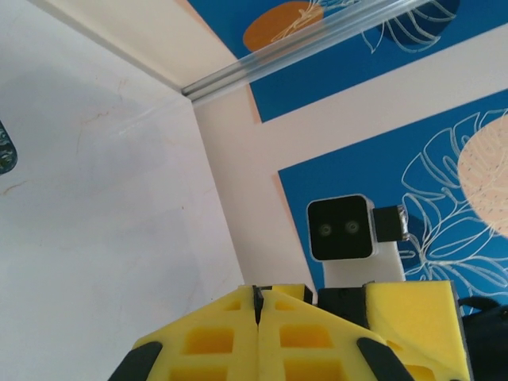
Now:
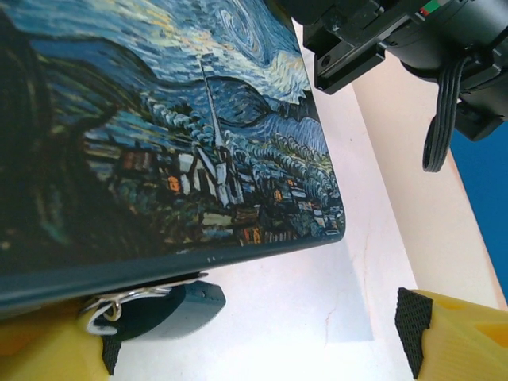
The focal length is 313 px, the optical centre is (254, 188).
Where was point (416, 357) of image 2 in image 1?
on the gripper
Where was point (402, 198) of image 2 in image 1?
[249, 249]
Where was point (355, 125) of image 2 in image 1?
[197, 187]
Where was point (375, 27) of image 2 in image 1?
out of view
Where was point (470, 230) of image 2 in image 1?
[303, 278]
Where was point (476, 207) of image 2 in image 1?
[308, 258]
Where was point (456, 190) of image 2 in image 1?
[293, 242]
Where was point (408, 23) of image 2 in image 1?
out of view
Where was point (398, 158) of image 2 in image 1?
[246, 211]
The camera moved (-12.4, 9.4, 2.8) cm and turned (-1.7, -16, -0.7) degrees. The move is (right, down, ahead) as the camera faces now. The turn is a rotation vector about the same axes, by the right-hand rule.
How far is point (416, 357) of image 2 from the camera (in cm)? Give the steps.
Match in image 1: it moves with the camera, so can't triangulate
Depth ≈ 8.3 cm
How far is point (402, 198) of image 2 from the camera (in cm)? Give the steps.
Match in image 1: (249, 249)
Lens distortion: small
Corrected for the turn = (249, 249) rotated by (1.7, 16, 0.7) degrees = (337, 242)
Parallax in x = 337 - 402 = -65 px
Pixels from centre = 337 - 254 = 83 px
Depth = (focal length · move right - pixels from centre · move ahead) / parallax = (313 · (-12.4) - 83 · 2.8) / (-65) = (-3881.2 - 232.4) / (-65) = -4113.6 / (-65) = 63.3 cm
